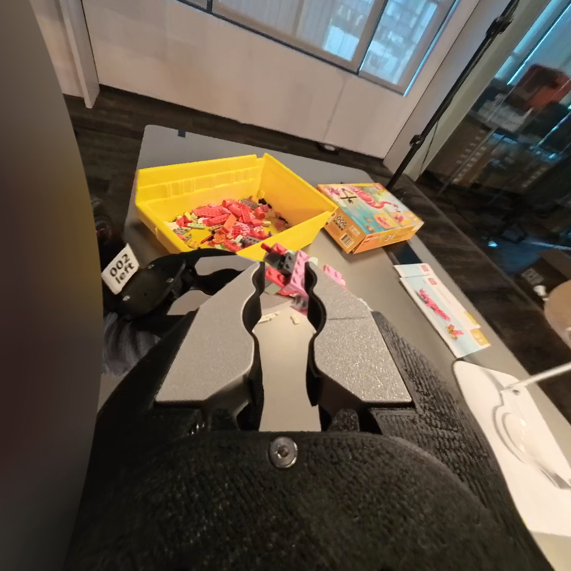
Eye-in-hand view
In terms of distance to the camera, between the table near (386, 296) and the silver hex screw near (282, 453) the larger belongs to the table.
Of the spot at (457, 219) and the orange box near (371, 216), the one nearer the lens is the orange box near (371, 216).
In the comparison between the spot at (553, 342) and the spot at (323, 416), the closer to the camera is the spot at (323, 416).
